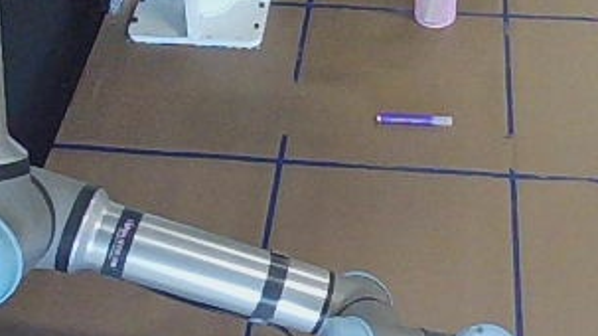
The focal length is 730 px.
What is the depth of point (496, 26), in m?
1.448
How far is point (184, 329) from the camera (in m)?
1.078
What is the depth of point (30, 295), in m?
1.108
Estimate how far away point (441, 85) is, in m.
1.355
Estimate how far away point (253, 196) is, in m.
1.214
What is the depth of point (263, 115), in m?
1.310
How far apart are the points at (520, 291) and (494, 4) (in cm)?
64.7
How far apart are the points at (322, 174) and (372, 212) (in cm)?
11.2
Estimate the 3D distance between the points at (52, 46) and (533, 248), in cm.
102.4
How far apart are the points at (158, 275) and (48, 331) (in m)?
0.420
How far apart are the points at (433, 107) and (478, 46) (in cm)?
18.4
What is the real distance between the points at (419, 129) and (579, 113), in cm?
29.2
